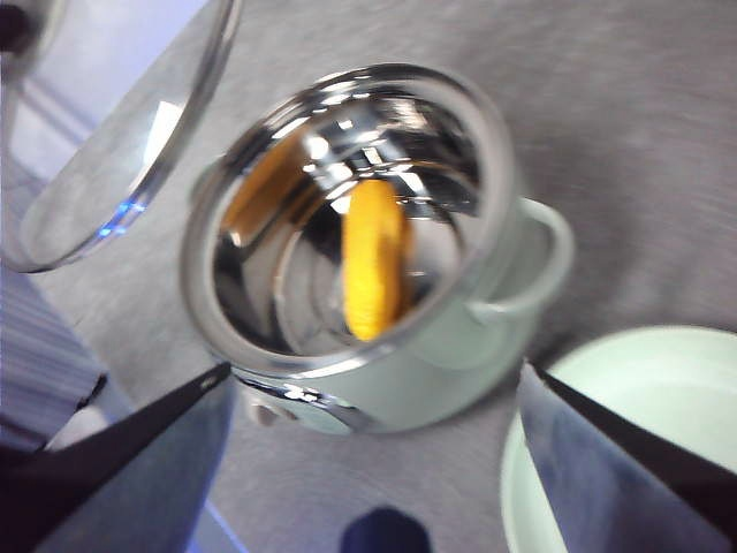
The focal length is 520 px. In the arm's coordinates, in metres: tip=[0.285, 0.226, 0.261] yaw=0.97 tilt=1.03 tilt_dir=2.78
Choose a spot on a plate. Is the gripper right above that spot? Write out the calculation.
Plate: at (674, 386)
Spot straight below the gripper: (514, 527)
Offset right in the image ≈ 0.107 m
Offset up in the image ≈ 0.073 m
Image right, in the arm's axes = (cos(yaw), sin(yaw)) = (cos(0.97), sin(0.97)) = (0.565, 0.825)
Image up, in the arm's axes = (-sin(yaw), cos(yaw)) = (-0.825, 0.565)
Move = offset right × image right + offset up × image up = 0.107 × (0.565, 0.825) + 0.073 × (-0.825, 0.565) = (0.000, 0.130) m
Goal = tip + move = (0.285, 0.226) + (0.000, 0.130) = (0.285, 0.356) m
Distance to move = √(0.000² + 0.130²) = 0.130 m
Lined up (within 0.02 m)? 0.130 ≥ 0.02, so no
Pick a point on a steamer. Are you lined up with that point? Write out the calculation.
Steamer: at (380, 347)
Spot straight below the gripper: (514, 527)
Offset right in the image ≈ -0.042 m
Offset up in the image ≈ 0.070 m
Image right, in the arm's axes = (cos(yaw), sin(yaw)) = (cos(0.97), sin(0.97)) = (0.565, 0.825)
Image up, in the arm's axes = (-sin(yaw), cos(yaw)) = (-0.825, 0.565)
Move = offset right × image right + offset up × image up = -0.042 × (0.565, 0.825) + 0.070 × (-0.825, 0.565) = (-0.081, 0.005) m
Goal = tip + move = (0.285, 0.226) + (-0.081, 0.005) = (0.204, 0.231) m
Distance to move = √((-0.081)² + 0.005²) = 0.081 m
Lined up (within 0.02 m)? 0.081 ≥ 0.02, so no
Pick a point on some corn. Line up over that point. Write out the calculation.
Corn: at (374, 257)
Spot straight below the gripper: (514, 527)
Offset right in the image ≈ -0.063 m
Offset up in the image ≈ 0.164 m
Image right, in the arm's axes = (cos(yaw), sin(yaw)) = (cos(0.97), sin(0.97)) = (0.565, 0.825)
Image up, in the arm's axes = (-sin(yaw), cos(yaw)) = (-0.825, 0.565)
Move = offset right × image right + offset up × image up = -0.063 × (0.565, 0.825) + 0.164 × (-0.825, 0.565) = (-0.171, 0.041) m
Goal = tip + move = (0.285, 0.226) + (-0.171, 0.041) = (0.114, 0.267) m
Distance to move = √((-0.171)² + 0.041²) = 0.176 m
Lined up before the move (within 0.02 m)? 0.176 ≥ 0.02, so no
